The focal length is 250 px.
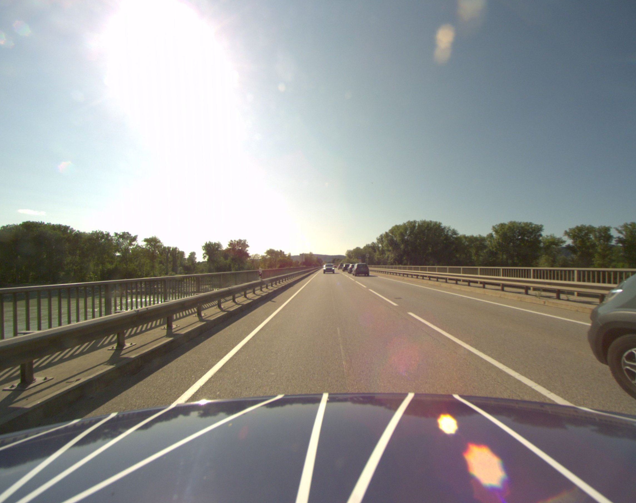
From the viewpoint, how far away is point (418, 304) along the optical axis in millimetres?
9634

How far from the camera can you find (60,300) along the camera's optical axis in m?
4.51

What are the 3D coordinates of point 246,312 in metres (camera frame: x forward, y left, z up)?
(9.03, 2.54, -2.19)

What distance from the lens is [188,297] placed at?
8.53 m

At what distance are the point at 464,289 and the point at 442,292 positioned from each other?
3.67 feet

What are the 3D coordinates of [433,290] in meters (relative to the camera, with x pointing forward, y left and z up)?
(14.34, -6.74, -2.24)

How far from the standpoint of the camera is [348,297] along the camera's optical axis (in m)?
12.2

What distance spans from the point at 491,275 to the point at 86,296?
636 inches

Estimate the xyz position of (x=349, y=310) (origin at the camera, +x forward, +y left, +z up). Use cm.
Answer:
(875, -113, -210)

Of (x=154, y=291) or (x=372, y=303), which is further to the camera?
(x=372, y=303)

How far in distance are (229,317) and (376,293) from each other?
851cm

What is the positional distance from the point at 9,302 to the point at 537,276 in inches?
598

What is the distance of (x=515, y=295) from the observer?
33.1 ft

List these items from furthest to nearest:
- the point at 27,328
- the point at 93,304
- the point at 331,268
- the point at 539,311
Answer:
1. the point at 331,268
2. the point at 539,311
3. the point at 93,304
4. the point at 27,328

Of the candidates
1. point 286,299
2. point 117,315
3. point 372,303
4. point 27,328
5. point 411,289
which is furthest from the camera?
point 411,289

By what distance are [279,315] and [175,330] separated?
321 centimetres

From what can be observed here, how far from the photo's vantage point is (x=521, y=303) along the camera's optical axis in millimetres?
8879

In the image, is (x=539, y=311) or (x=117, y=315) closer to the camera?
(x=117, y=315)

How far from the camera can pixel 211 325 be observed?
6468 mm

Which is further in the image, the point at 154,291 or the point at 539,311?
the point at 539,311

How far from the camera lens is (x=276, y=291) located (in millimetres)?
14644

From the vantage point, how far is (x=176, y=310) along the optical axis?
5.32 meters

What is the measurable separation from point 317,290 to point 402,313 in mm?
8333
